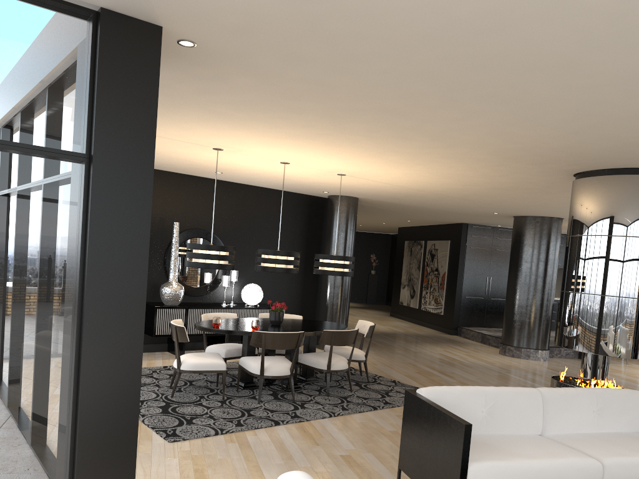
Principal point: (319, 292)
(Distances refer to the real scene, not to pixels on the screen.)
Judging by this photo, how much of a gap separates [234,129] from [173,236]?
331cm

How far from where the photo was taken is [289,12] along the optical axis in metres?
2.51

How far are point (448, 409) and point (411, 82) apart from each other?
215cm

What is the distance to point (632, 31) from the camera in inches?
95.2

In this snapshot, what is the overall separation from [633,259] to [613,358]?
23.9 ft

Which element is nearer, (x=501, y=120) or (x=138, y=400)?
(x=138, y=400)

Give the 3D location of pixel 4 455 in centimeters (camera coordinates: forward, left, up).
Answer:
(266, 152, -79)

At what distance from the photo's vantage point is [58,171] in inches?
105

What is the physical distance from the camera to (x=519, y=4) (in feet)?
7.39

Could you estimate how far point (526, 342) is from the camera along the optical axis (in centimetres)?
1054

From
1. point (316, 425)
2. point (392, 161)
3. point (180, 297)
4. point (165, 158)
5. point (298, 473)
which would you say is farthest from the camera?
point (180, 297)

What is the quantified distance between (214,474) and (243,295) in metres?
4.93

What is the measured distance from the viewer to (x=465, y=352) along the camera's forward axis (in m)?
10.8

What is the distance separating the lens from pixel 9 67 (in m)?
2.51

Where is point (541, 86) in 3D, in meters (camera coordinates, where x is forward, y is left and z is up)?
(3.22, -1.30, 1.20)

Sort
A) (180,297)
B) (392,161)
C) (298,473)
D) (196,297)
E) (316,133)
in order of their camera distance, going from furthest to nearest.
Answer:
1. (196,297)
2. (180,297)
3. (392,161)
4. (316,133)
5. (298,473)

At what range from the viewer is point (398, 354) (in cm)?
994

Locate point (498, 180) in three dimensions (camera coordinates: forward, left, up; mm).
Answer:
(6679, -2168, 1355)

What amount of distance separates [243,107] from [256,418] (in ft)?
9.54

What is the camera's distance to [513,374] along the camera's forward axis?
8.91 metres

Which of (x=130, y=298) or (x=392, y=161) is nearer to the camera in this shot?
(x=130, y=298)

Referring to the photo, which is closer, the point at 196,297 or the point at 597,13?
the point at 597,13

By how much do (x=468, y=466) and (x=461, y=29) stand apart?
2.34 m
